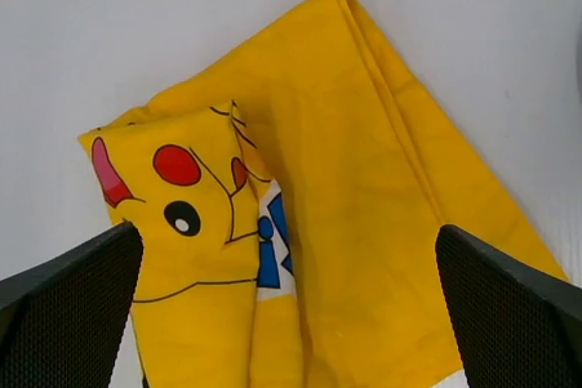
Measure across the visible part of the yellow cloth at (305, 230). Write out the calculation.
Actual size ≈ 26.2 cm
Endpoints: (135, 333), (461, 137)
Size in pixels = √((461 - 135)² + (333 - 137)²) = 380 px
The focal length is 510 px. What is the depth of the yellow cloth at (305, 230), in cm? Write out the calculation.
Distance = focal length × actual size / size in pixels = 510 × 26.2 / 380 = 35.2 cm
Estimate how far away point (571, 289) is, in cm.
9.5
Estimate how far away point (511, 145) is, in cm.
32.4
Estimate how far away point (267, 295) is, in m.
0.34
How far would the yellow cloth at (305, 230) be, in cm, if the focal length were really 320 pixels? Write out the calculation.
Distance = focal length × actual size / size in pixels = 320 × 26.2 / 380 = 22.1 cm
